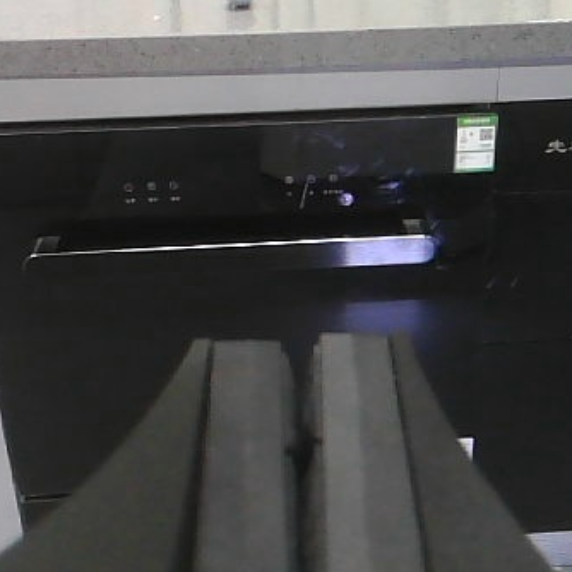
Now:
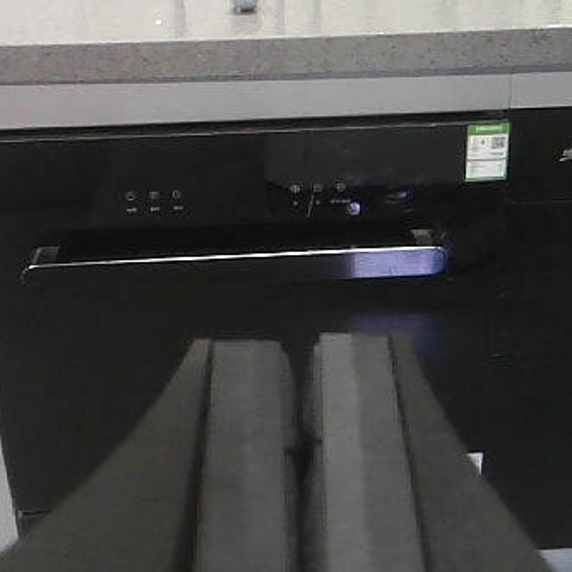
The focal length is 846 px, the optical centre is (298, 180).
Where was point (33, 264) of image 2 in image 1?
[34, 253]
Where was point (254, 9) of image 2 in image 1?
[249, 5]
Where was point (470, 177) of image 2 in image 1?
[458, 168]
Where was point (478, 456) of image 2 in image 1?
[469, 441]
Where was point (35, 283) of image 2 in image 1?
[36, 272]
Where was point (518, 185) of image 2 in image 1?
[504, 176]
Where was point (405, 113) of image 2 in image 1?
[395, 106]
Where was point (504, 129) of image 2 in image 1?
[491, 121]
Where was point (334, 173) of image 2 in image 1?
[328, 165]
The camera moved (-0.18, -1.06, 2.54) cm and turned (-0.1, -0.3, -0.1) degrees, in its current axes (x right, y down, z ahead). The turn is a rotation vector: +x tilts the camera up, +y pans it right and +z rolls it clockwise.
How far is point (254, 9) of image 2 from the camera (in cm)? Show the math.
In image 1: (249, 5)
Lens distortion: small
With the camera's turn undone = (249, 5) rotated by (0.1, 0.3, 0.1) degrees = (254, 3)
Parallax in y = 3 - 9 = -6 px, too small to triangulate
Estimated depth ≈ 97.3 cm
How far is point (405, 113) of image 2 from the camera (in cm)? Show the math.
In image 1: (395, 106)
Lens distortion: small
With the camera's turn undone = (395, 106) rotated by (0.1, 0.3, 0.1) degrees = (400, 105)
Parallax in y = 105 - 113 = -8 px, too small to triangulate
Estimated depth ≈ 89.5 cm
